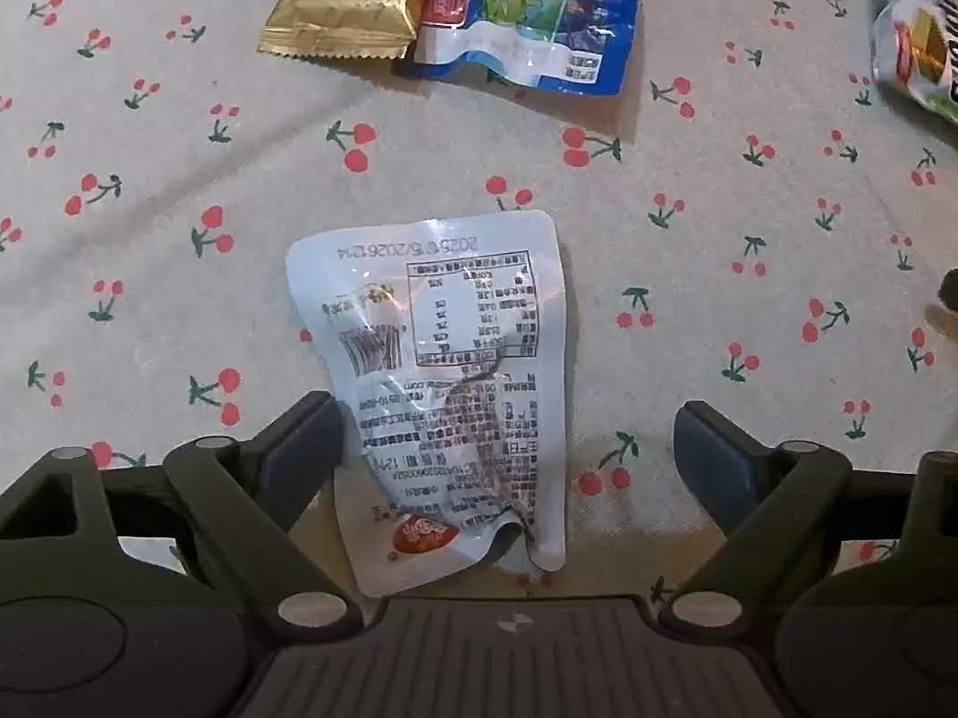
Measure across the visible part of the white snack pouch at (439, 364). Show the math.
True size ≈ 8.7 cm
Edge pixels: (418, 222), (471, 567)
Size in the image = √((471 − 418)² + (567 − 222)²) = 349 px
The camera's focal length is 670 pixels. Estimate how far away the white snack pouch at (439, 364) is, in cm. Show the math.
Distance from the camera = focal length × true size ÷ size in the image = 670 × 8.7 ÷ 349 = 16.7 cm
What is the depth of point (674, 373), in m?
0.173
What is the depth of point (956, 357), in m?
0.188
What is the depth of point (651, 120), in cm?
19.5
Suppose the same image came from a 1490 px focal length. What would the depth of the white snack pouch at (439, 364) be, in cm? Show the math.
Distance from the camera = focal length × true size ÷ size in the image = 1490 × 8.7 ÷ 349 = 37.1 cm
